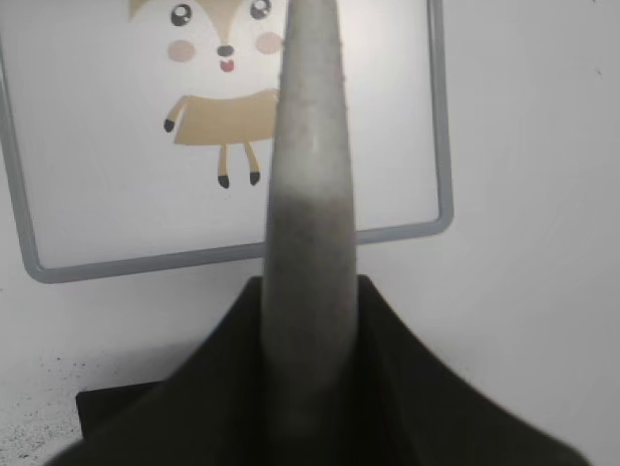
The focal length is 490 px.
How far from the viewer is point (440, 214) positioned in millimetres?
260

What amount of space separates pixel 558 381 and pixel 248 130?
22.2cm

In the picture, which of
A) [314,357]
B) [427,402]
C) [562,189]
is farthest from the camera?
[562,189]

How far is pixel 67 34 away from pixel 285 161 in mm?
206

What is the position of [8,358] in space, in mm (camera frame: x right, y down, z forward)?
(-162, 67, 272)

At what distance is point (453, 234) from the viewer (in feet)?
0.875

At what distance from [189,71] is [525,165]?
18.1cm

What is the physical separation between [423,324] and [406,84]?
0.130 metres

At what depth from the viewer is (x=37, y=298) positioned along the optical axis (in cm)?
26.7

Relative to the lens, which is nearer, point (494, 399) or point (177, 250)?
point (177, 250)

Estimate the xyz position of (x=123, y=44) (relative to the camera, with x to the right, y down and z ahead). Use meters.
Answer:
(-0.091, -0.092, 0.241)

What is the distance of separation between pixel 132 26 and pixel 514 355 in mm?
266

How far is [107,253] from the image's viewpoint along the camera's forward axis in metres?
0.258

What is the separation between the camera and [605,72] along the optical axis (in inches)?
9.93

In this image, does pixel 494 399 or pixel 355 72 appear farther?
pixel 494 399

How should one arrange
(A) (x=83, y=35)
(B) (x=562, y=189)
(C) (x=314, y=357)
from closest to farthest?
1. (C) (x=314, y=357)
2. (A) (x=83, y=35)
3. (B) (x=562, y=189)

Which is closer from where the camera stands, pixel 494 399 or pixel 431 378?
pixel 431 378

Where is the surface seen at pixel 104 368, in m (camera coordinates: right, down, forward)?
(-0.112, 0.073, 0.275)

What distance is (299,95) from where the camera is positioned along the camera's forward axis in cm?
9.1

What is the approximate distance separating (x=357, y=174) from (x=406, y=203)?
30mm

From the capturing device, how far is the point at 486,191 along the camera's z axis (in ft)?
0.862

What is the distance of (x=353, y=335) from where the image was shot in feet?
0.309

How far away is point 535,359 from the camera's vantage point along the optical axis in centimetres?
28.1
